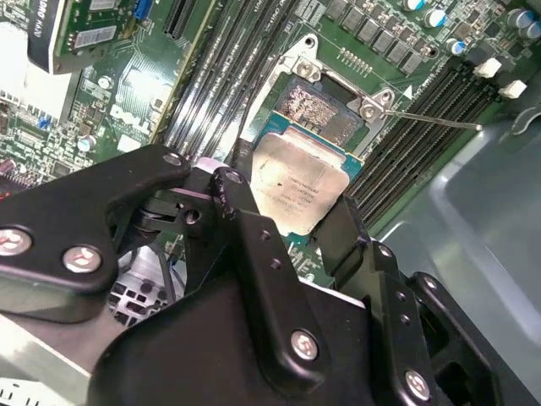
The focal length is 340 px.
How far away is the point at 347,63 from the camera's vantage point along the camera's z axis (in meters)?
0.19

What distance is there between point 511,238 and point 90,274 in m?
0.18

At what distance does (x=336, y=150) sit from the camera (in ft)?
0.47

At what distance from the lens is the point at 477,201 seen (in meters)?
0.19

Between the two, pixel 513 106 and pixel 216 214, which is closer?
pixel 216 214

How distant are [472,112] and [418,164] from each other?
0.04 metres

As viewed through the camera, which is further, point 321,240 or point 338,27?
point 338,27

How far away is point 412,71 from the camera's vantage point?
187mm

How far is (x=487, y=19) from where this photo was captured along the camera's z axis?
0.582 ft

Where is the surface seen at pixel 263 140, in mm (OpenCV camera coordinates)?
(-2, -25, 139)

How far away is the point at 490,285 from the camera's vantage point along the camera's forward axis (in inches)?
6.14

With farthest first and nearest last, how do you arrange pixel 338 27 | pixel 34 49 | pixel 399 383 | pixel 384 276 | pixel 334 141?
pixel 334 141 > pixel 338 27 > pixel 34 49 > pixel 384 276 > pixel 399 383

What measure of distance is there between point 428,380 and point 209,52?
0.604ft

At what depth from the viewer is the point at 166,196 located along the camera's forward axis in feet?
0.34

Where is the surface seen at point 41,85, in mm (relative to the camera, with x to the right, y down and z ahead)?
(-136, -69, 198)

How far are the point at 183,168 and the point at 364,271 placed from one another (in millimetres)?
70

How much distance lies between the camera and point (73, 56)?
14.6 cm

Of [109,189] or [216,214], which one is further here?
[216,214]

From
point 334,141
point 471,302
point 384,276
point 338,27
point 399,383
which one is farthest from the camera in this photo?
point 334,141

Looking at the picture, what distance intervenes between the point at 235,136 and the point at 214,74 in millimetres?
40

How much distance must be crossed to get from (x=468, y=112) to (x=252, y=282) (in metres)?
0.19

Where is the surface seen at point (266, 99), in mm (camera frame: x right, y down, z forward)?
(-2, -61, 203)

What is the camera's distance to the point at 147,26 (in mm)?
186
